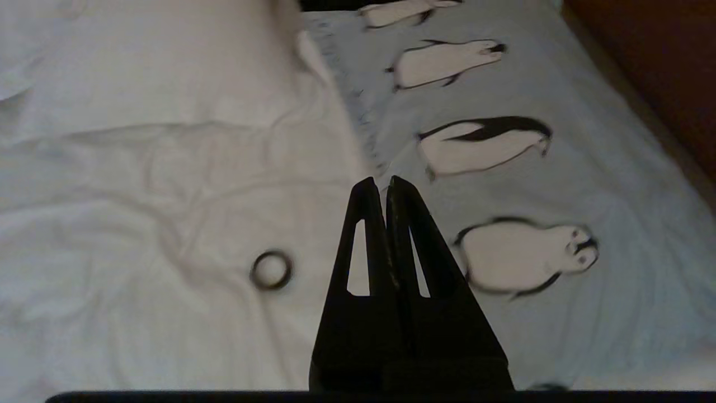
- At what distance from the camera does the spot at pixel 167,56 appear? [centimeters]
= 57.5
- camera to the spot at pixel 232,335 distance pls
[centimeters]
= 47.5
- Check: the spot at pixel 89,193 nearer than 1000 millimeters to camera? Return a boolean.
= true
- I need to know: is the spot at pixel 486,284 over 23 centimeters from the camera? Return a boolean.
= true
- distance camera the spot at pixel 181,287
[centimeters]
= 50.4
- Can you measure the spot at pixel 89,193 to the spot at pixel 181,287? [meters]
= 0.236
